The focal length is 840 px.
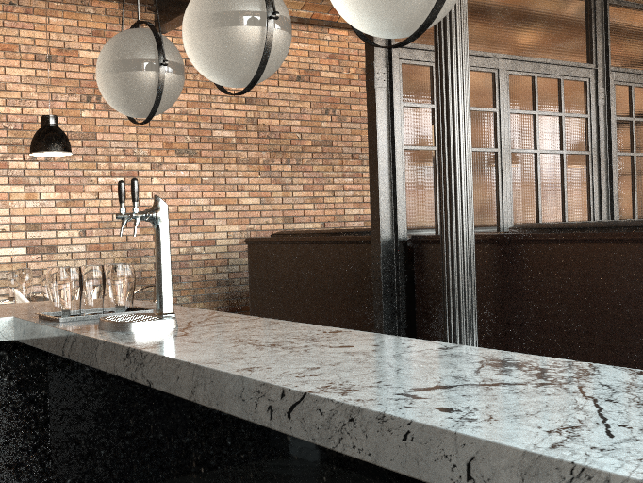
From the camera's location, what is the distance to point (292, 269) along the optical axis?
22.8 feet

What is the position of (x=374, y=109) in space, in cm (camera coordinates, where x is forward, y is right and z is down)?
(570, 36, -89)

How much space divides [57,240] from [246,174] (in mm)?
2213

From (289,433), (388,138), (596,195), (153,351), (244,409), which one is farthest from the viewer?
(596,195)

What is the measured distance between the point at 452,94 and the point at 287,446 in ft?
10.7

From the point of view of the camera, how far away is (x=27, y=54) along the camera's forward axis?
7603mm

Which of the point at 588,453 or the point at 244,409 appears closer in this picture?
the point at 588,453

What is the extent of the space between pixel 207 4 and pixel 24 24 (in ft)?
19.2

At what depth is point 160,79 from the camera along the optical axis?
3.00 meters

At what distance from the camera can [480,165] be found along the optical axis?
6.34 m

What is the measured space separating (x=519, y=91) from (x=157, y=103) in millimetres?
4189

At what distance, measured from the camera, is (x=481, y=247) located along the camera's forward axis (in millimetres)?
5249

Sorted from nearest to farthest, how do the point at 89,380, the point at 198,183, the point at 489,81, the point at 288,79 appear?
1. the point at 89,380
2. the point at 489,81
3. the point at 198,183
4. the point at 288,79

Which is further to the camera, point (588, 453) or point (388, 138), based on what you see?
point (388, 138)

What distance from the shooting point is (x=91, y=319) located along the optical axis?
325cm

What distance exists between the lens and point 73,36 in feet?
25.8

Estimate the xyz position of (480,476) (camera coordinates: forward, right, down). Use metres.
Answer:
(1.34, 0.25, 0.37)

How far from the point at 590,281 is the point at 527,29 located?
9.03 ft

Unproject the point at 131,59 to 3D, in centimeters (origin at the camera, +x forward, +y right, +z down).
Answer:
(299, -69, -66)

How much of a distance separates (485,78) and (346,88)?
11.8 ft

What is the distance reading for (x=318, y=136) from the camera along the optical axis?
956 cm

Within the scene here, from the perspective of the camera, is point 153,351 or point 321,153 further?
point 321,153

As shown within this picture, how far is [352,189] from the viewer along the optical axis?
985cm
